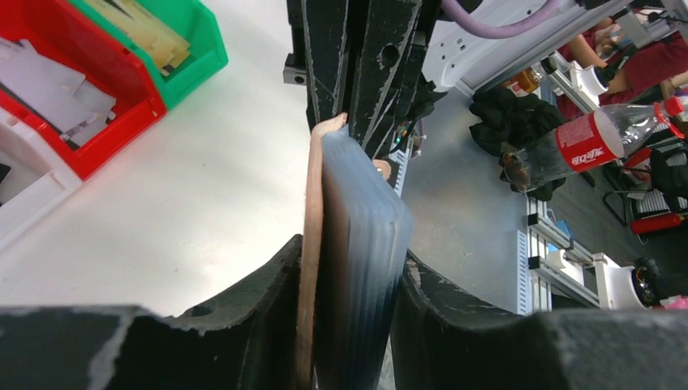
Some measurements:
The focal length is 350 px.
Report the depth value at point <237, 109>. 19.6 inches
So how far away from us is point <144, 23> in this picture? 17.3 inches
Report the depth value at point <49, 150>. 12.1 inches
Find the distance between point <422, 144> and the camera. 27.6 inches
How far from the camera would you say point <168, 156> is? 16.7 inches
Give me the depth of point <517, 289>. 28.5 inches
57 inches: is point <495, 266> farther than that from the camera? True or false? false
